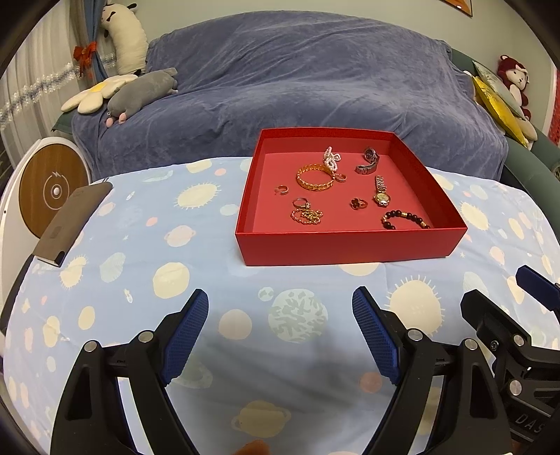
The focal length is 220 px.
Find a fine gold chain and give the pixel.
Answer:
[307, 216]

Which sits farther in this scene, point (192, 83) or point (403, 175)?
point (192, 83)

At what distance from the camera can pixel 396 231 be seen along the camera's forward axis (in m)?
0.17

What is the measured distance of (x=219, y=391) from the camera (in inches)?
5.36

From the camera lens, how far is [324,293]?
194mm

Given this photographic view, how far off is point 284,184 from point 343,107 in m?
0.55

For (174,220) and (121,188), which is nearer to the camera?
(174,220)

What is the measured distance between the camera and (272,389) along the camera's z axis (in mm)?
138

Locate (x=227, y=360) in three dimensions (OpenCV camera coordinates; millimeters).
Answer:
(-45, 104, 155)

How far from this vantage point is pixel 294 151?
1.195 ft

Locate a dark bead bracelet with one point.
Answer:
[402,219]

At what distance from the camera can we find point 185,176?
33.8cm

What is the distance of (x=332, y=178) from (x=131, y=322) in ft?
1.05

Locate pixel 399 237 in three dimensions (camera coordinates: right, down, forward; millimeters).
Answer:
(109, 2, 180)

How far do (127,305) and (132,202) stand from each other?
0.20 metres

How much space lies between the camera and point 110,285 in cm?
20.1

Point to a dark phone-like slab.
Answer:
[71, 224]

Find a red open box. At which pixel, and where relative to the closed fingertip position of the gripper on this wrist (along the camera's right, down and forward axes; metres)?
(346, 247), offset (0.059, -0.024, 0.061)

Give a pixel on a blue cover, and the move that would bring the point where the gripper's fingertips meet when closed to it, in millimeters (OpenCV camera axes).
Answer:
[297, 88], offset (64, -621, 590)

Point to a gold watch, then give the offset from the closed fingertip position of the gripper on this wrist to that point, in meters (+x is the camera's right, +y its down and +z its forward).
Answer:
(381, 191), offset (0.141, -0.096, 0.149)

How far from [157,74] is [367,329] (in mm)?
1349

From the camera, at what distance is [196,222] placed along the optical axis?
264 millimetres

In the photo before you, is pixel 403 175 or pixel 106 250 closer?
pixel 106 250
